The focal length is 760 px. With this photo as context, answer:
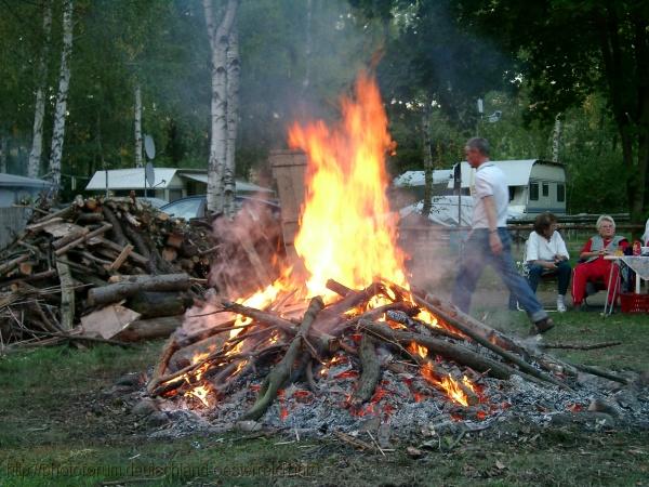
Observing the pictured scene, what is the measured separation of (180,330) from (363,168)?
8.44 ft

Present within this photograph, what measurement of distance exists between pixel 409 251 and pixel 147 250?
5726 millimetres

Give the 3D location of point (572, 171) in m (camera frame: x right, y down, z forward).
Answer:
(12.53, -3.63, 38.31)

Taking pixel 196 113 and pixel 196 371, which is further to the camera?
pixel 196 113

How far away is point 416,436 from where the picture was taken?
495 cm

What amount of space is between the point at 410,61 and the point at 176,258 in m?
6.79

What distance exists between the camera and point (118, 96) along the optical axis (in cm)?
3019

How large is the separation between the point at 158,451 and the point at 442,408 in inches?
77.8

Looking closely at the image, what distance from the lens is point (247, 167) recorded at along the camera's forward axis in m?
39.8

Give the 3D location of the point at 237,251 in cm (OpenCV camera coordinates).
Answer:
(-146, 14, 1270)

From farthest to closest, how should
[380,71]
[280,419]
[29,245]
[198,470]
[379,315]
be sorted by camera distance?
1. [380,71]
2. [29,245]
3. [379,315]
4. [280,419]
5. [198,470]

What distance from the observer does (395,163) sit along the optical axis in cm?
2681

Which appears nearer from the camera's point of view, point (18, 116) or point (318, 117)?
point (318, 117)

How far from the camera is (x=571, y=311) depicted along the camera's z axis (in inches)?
453

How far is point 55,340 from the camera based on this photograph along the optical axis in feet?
30.1

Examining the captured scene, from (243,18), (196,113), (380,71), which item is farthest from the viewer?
(196,113)

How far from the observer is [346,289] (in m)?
6.95

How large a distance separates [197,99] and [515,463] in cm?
3085

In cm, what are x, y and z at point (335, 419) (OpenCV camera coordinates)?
(8, 122, 529)

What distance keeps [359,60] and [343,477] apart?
11.6 meters

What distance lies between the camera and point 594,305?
12.0 meters

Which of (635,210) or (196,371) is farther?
(635,210)

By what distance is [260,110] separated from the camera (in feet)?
102
